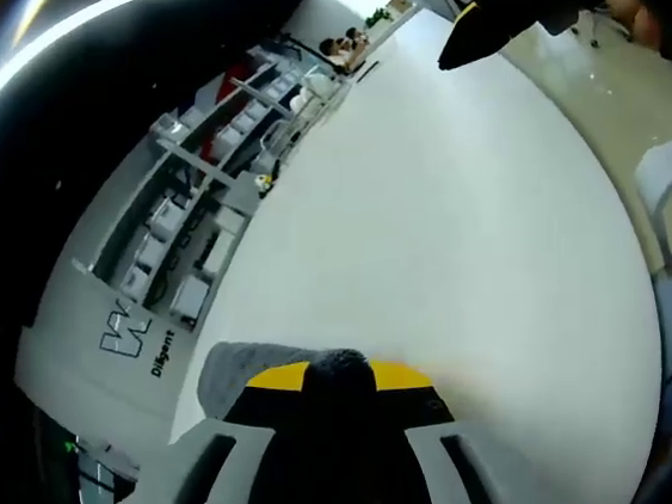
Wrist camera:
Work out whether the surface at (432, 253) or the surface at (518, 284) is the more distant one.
surface at (432, 253)
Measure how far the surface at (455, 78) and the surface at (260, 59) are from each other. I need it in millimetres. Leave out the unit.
4930
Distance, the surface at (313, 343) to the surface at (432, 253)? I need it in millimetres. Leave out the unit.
121
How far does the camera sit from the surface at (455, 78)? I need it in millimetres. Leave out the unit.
215
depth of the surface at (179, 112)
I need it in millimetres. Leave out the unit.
2889
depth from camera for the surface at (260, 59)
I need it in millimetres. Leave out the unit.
3502
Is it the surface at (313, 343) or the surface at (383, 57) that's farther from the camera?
surface at (383, 57)
